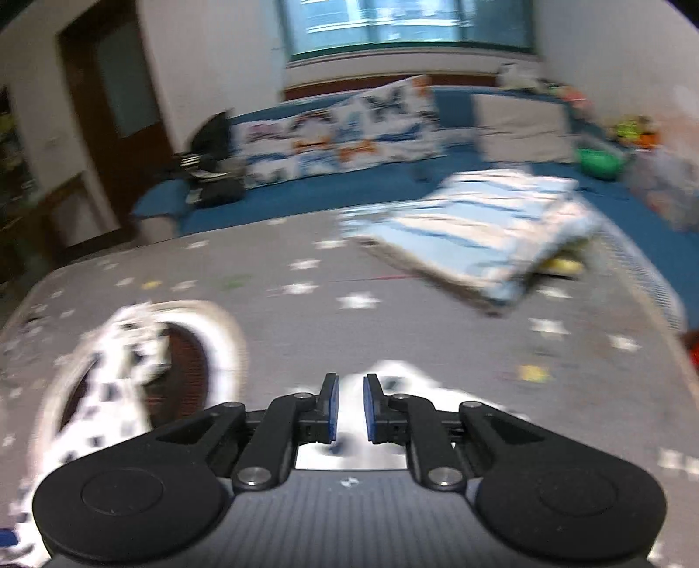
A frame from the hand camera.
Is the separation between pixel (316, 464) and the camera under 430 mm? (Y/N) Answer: Y
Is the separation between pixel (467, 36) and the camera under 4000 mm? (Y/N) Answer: Y
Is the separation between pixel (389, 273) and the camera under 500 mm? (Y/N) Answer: Y
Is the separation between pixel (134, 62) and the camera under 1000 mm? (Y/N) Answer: N
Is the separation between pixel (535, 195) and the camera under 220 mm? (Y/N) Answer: N
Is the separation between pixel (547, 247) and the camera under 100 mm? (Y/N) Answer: N
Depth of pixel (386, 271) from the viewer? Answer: ~369 mm
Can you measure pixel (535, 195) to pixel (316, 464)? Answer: ~345 mm
